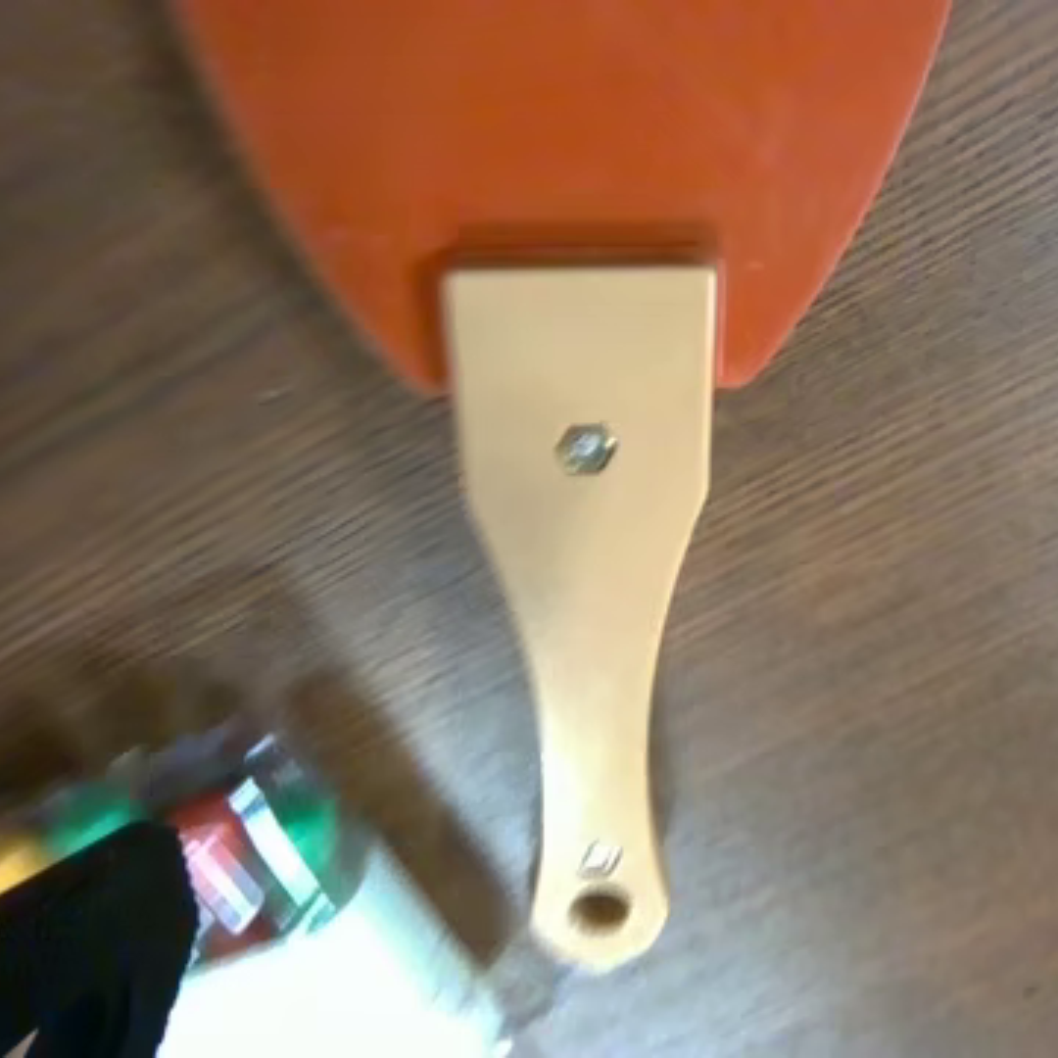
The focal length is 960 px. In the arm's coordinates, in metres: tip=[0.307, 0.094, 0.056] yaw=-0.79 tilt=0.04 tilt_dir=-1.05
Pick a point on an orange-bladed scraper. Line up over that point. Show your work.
Orange-bladed scraper: at (571, 174)
Going straight down, the gripper lands at: (631, 604)
Gap right in the picture ≈ -0.008 m
Gap up in the picture ≈ 0.059 m
Picture right, in the arm's axes = (cos(yaw), sin(yaw)) = (cos(-0.79), sin(-0.79)) = (0.704, -0.710)
Picture up, in the arm's axes = (-sin(yaw), cos(yaw)) = (0.710, 0.704)
Move = gap right × picture right + gap up × picture up = -0.008 × (0.704, -0.710) + 0.059 × (0.710, 0.704) = (0.036, 0.047) m
New position = tip + move = (0.307, 0.094) + (0.036, 0.047) = (0.343, 0.141) m
Length of the move = √(0.036² + 0.047²) = 0.059 m
Lined up before the move (within 0.02 m)? 0.059 ≥ 0.02, so no
